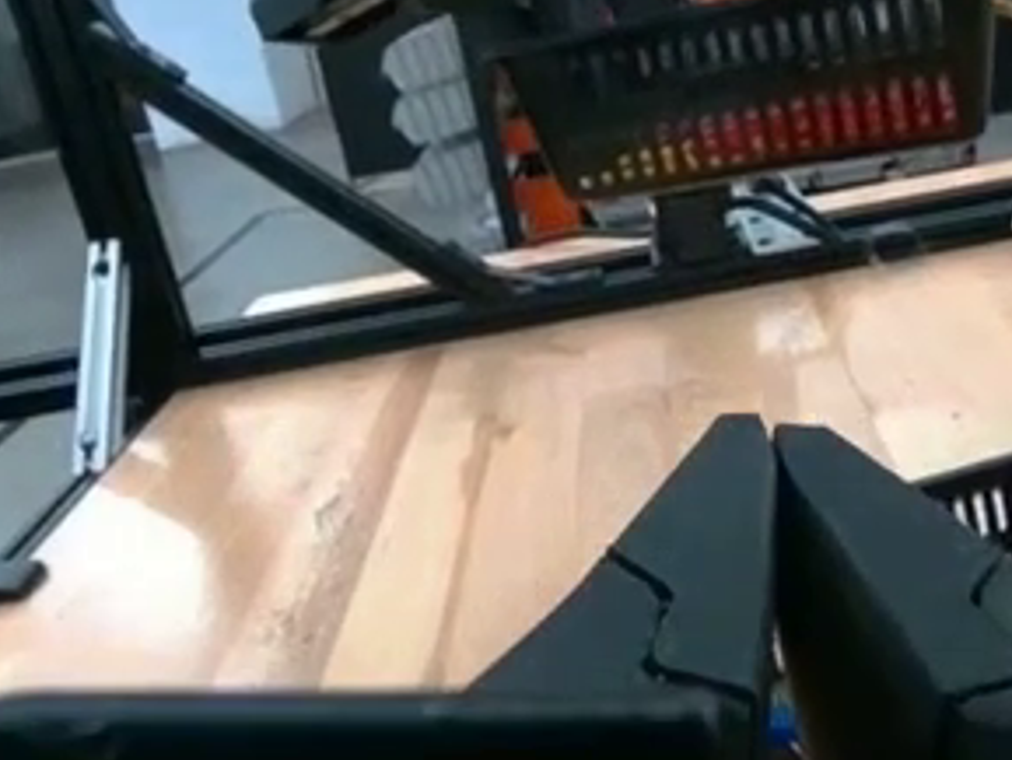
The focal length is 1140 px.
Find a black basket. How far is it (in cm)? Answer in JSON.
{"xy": [814, 71], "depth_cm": 32.1}
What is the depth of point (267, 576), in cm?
49.7
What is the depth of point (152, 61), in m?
0.693
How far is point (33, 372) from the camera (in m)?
0.775
